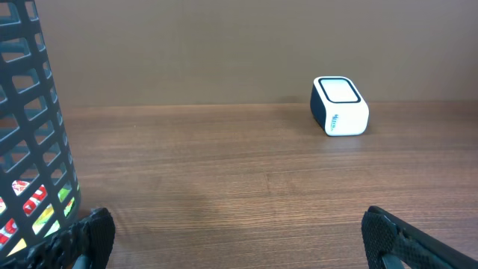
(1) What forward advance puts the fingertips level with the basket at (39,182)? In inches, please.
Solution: 3.6 inches.
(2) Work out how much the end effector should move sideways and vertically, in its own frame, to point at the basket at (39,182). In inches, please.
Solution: 6.6 inches to the left, 2.0 inches down.
